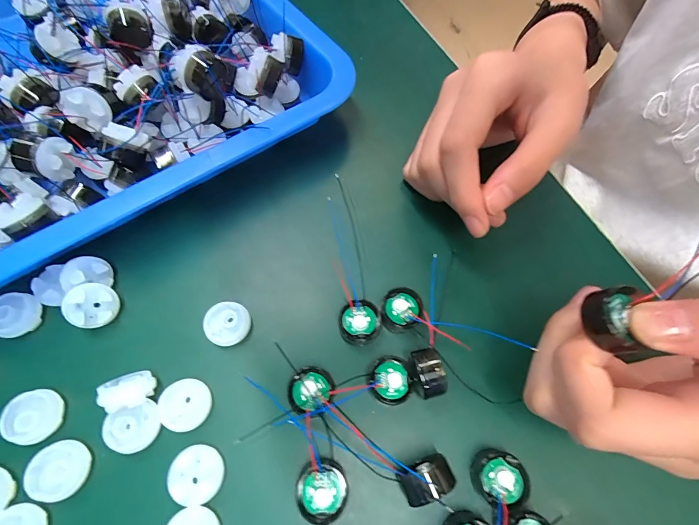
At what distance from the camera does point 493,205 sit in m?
0.16

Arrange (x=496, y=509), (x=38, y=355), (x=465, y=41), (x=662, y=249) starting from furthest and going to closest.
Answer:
(x=465, y=41) > (x=662, y=249) > (x=38, y=355) > (x=496, y=509)

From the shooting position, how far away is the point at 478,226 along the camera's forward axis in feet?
0.52

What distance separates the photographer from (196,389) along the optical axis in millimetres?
153

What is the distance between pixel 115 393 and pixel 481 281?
0.18m

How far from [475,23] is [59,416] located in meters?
1.94

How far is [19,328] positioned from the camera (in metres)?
0.16

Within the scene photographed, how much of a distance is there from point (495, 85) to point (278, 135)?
108mm

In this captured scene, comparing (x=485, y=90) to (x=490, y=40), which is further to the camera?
(x=490, y=40)

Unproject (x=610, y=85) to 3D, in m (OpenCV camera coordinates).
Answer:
(0.202, -0.137, 0.261)

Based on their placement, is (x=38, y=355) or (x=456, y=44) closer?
(x=38, y=355)

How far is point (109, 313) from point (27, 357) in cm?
4.4

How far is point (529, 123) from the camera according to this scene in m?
0.17

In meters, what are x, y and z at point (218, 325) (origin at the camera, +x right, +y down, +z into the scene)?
(-0.063, 0.030, 0.163)

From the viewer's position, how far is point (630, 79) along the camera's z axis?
9.13 inches

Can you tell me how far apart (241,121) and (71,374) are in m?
0.16

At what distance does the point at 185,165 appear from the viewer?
0.17 m

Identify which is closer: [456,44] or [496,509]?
[496,509]

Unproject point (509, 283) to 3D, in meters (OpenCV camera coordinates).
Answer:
(0.085, 0.011, 0.179)

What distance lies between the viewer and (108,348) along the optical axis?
0.544ft

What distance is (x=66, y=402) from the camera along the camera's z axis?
153 millimetres

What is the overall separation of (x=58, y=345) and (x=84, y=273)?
3.9cm

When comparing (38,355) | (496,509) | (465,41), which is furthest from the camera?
(465,41)
